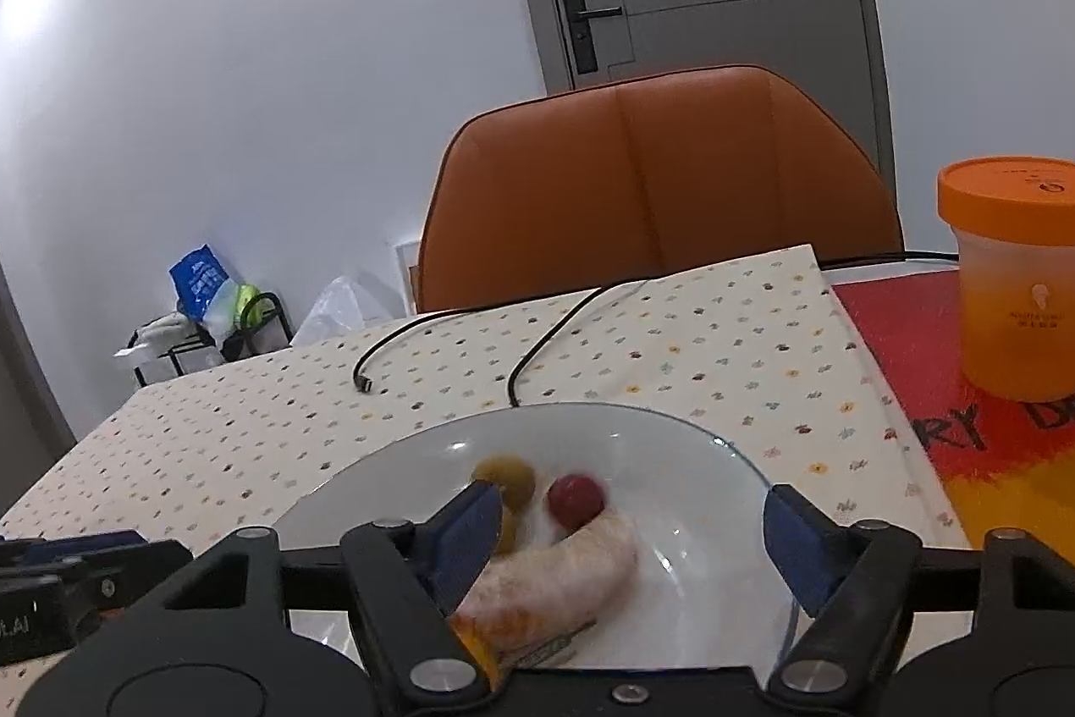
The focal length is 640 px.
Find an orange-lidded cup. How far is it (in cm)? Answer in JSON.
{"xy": [1037, 228], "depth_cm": 22.8}
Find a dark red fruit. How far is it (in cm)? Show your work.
Pixel: (576, 499)
Opposite edges: (552, 516), (596, 482)
Apparent size = sqrt((596 - 552)**2 + (516 - 482)**2) = 56 px
True size ~ 2.3 cm
Distance from the camera = focal length * true size / apparent size = 640 * 2.3 / 56 = 26.3 cm
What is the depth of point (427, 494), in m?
0.26
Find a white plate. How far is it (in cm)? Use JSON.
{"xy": [708, 598], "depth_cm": 19.4}
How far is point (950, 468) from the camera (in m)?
0.25
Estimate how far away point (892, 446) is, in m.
0.26
